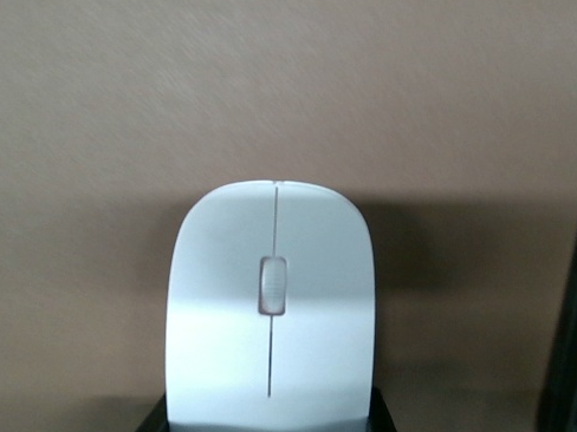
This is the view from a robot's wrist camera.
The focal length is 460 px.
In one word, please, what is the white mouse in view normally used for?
Pointing
Looking at this photo, what's the depth of the point at (274, 397)? In centimetres, please.
12.1 cm
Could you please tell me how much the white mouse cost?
Sorry, I can't tell its price.
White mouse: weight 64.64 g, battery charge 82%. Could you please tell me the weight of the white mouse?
The white mouse weighs 64.64 g.
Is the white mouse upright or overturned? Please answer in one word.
Upright
